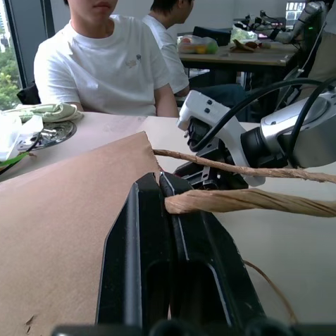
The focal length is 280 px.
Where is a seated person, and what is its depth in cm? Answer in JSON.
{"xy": [101, 60], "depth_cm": 85.9}
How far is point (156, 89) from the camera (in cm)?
92.9
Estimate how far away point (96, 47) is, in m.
0.848
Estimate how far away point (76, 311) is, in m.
0.098
